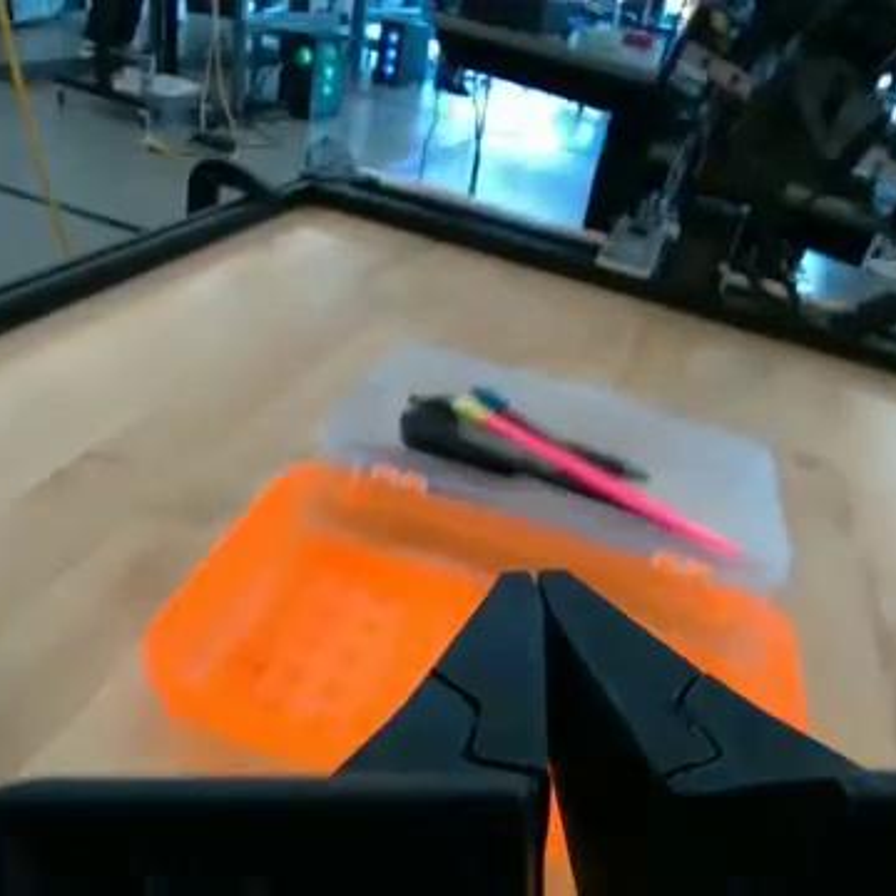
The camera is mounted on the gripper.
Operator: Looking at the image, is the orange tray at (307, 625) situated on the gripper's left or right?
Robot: Left
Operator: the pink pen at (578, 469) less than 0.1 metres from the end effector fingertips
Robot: Nope
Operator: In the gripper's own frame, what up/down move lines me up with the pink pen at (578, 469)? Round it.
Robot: 9 centimetres down
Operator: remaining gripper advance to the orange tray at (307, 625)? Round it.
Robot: 17 centimetres
